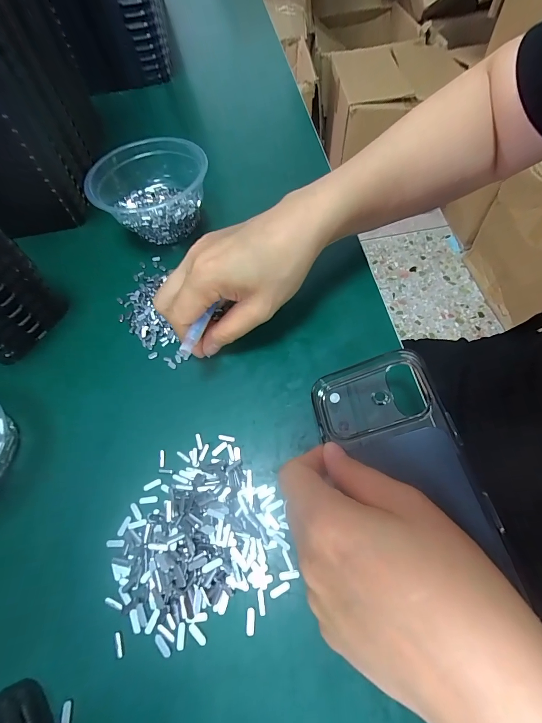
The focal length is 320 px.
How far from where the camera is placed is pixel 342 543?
12.9cm

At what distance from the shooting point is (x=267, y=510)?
20.1cm

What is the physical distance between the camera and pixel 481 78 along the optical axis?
0.238 meters

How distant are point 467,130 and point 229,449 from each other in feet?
0.956

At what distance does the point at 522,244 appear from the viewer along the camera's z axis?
1027mm

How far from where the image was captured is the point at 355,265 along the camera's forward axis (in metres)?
0.296

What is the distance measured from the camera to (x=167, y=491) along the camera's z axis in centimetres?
21.2

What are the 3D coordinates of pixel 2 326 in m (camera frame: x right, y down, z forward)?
(-0.210, -0.027, 0.260)

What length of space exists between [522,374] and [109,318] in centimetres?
47.9

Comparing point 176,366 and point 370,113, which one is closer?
point 176,366

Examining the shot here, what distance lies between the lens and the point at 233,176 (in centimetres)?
89.5

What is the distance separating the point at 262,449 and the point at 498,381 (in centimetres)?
35.7

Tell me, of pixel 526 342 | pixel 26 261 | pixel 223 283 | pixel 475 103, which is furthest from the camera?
pixel 526 342

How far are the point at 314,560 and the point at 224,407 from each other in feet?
0.421

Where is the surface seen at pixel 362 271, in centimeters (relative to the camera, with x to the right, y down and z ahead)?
(8.6, -8.3, 29.7)

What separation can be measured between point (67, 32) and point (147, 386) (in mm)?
520

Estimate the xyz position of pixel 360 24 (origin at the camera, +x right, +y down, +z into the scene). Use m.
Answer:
(0.458, -1.700, 1.632)

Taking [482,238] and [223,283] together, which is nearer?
[223,283]

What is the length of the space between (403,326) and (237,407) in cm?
105.2

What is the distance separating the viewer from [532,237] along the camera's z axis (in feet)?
3.222

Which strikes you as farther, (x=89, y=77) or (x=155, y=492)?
(x=89, y=77)

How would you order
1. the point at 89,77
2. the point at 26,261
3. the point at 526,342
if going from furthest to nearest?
the point at 89,77, the point at 526,342, the point at 26,261

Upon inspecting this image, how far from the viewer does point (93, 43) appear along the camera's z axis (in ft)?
1.472
